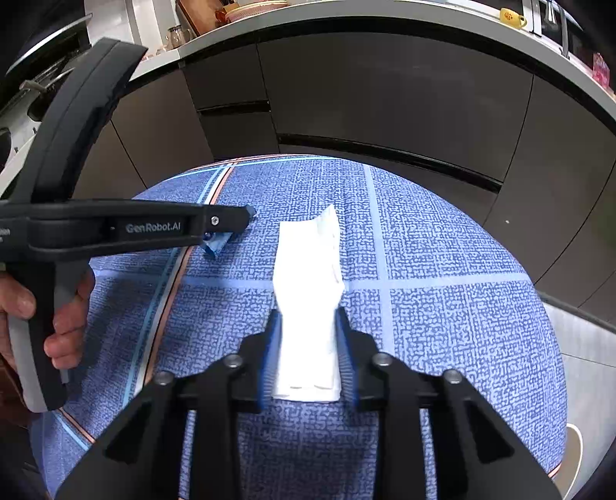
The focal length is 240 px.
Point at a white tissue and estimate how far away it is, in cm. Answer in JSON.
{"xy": [308, 285], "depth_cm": 13.4}
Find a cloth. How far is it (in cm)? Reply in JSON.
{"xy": [441, 297], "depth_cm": 12.5}
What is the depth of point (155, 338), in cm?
13.0
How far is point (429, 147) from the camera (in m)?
0.485
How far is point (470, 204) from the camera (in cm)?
53.4
